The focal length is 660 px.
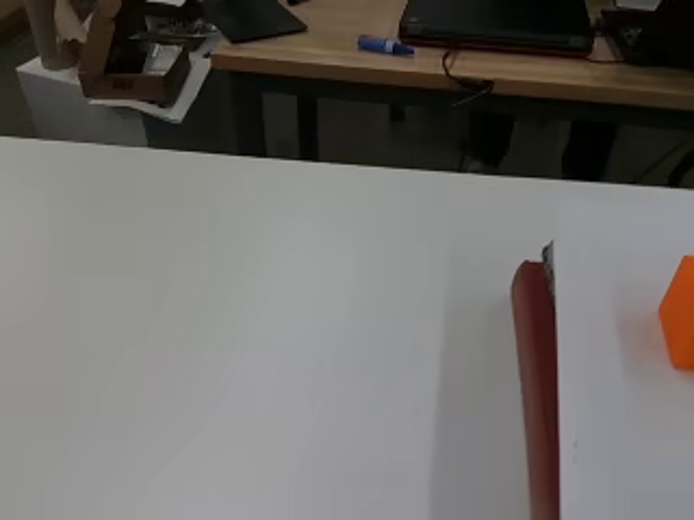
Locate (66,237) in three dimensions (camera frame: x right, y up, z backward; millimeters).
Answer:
(-282, 23, -659)

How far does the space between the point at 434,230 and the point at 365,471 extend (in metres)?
0.280

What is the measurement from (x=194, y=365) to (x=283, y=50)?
859mm

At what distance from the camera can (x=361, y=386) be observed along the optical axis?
0.526 m

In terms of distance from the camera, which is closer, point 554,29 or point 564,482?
point 564,482

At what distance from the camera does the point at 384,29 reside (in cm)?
132.4

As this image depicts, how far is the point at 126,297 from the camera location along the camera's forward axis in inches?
23.52

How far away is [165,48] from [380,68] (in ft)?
2.084

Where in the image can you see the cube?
(682, 315)

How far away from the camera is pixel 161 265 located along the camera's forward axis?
62.9 cm

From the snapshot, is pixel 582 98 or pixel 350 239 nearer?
pixel 350 239

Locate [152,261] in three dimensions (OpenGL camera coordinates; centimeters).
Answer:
(-18.9, -0.1, -63.4)

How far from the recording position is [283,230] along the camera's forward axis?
26.36 inches

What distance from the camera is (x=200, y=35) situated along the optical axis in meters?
1.647

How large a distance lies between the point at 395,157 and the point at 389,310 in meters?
1.697

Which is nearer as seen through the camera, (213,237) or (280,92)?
(213,237)

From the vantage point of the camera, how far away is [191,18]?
5.509ft

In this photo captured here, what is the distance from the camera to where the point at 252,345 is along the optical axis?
21.93 inches
